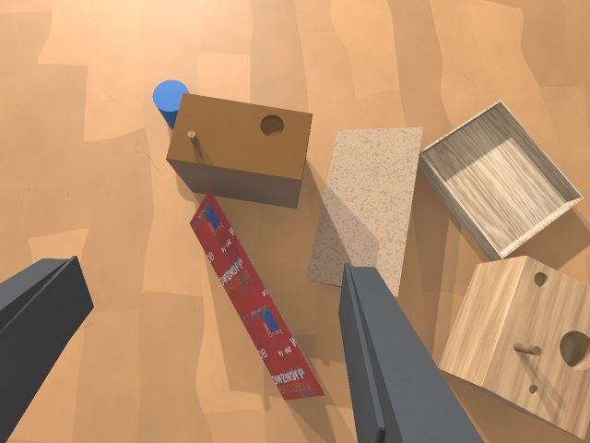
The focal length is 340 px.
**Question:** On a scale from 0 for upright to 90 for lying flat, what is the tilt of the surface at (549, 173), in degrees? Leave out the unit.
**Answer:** 1

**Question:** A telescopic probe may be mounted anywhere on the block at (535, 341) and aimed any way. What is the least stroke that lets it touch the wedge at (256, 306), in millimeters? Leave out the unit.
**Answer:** 88

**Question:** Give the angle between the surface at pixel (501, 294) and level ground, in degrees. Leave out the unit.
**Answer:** 90

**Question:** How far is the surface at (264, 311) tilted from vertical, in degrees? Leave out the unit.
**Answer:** 32

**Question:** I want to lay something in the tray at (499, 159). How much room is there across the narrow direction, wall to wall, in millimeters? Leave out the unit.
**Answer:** 84

